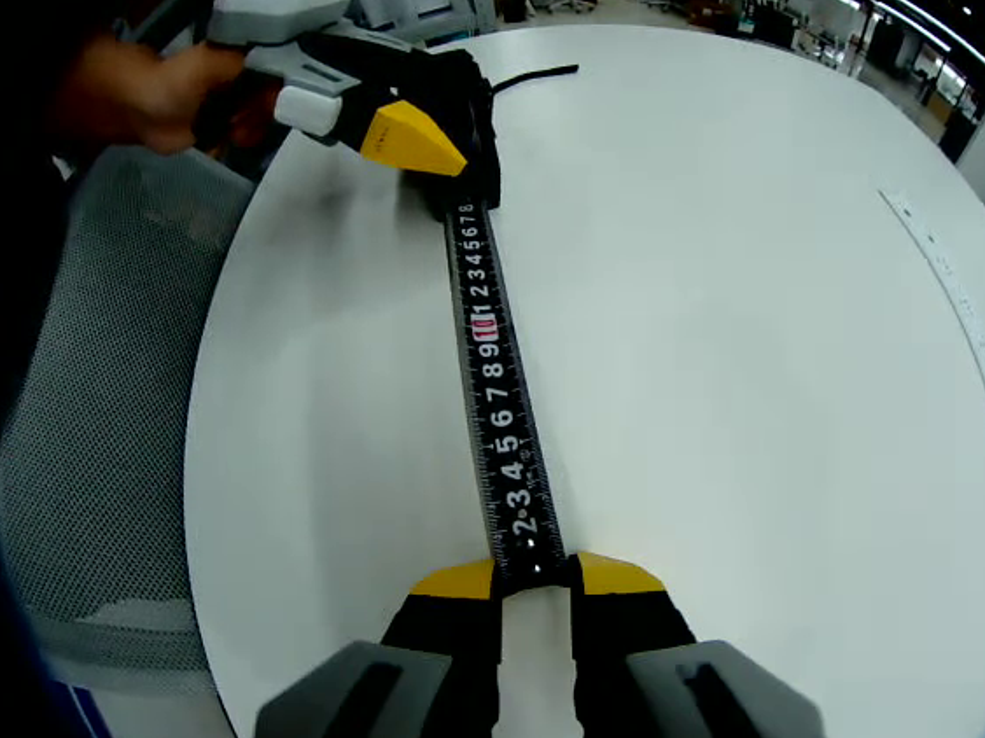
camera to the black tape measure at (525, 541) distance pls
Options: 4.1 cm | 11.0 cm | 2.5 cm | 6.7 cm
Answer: 11.0 cm
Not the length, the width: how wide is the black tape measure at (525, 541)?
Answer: 2.1 cm
